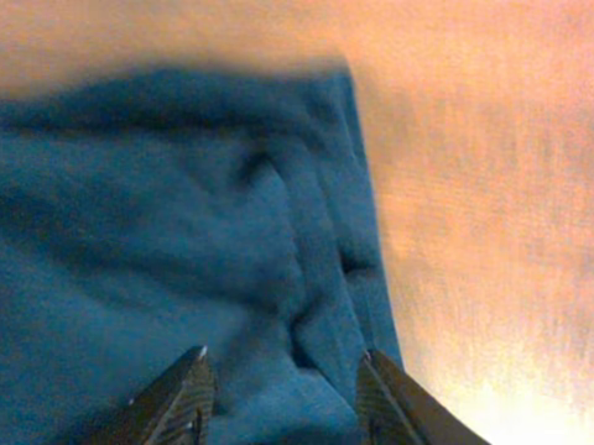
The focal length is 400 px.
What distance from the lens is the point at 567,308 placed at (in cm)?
20.1

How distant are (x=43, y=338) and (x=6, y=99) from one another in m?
0.17

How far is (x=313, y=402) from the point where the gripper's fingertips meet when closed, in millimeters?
127

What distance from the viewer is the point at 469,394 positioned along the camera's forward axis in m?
0.20

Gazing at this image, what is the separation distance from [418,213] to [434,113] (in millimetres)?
56

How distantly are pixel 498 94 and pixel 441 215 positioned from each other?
2.86 inches

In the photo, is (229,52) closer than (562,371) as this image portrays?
No

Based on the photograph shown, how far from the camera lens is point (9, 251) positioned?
238mm

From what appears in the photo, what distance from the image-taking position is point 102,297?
0.23 meters

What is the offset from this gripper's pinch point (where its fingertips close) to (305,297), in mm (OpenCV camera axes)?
(8, 6, 124)

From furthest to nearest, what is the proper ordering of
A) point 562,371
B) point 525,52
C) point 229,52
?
point 229,52
point 525,52
point 562,371

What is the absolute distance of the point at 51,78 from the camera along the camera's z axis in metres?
0.26

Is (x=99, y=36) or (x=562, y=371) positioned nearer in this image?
(x=562, y=371)

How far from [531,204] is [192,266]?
185mm

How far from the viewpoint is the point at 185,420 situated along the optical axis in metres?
0.08

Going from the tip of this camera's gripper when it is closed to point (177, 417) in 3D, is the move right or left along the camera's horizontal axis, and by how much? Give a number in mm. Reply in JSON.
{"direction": "left", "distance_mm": 18}

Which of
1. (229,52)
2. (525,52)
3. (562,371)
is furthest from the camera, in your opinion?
(229,52)

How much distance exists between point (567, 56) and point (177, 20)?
0.23m

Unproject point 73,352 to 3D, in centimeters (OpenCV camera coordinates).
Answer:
(-13.1, 7.7, 23.0)

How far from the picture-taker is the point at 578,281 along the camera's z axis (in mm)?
202

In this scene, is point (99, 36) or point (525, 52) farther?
point (99, 36)

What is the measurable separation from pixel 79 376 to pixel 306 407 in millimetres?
133

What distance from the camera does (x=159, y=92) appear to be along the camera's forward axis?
0.810 ft

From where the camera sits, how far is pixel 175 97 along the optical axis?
0.803 feet

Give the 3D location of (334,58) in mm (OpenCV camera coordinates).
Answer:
(22, -96, 235)

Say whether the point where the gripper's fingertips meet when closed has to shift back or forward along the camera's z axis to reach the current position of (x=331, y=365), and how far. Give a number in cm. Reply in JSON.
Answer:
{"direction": "forward", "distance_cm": 11.4}

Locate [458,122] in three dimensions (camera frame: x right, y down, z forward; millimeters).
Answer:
(87, -54, 220)
